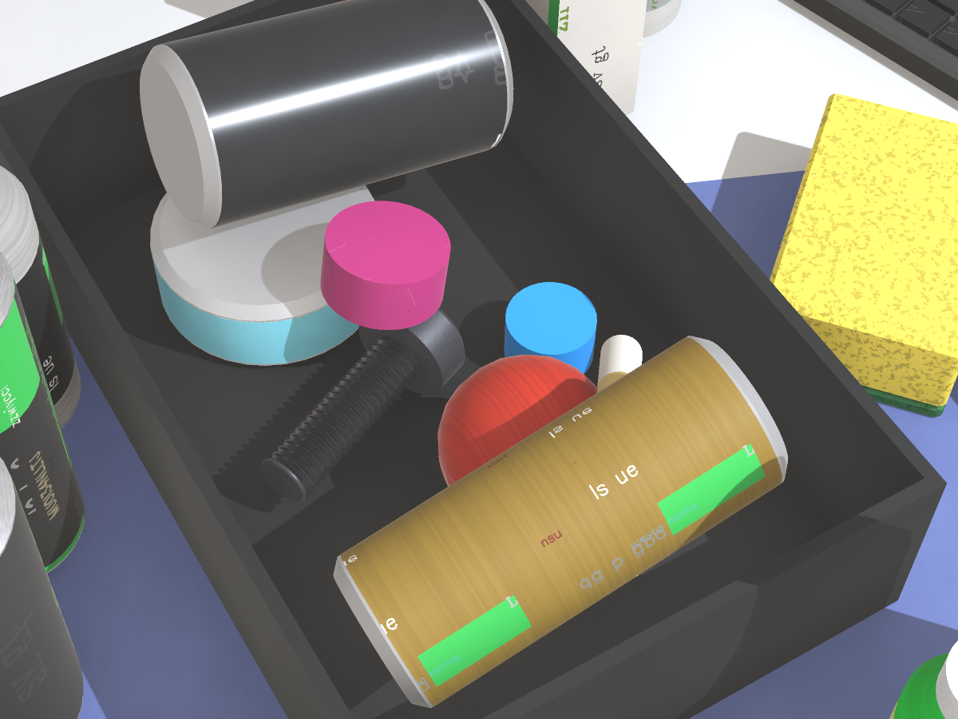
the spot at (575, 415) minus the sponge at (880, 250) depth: -11.9 centimetres.
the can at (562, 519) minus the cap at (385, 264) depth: -9.9 centimetres.
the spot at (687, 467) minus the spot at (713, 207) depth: -19.7 centimetres.
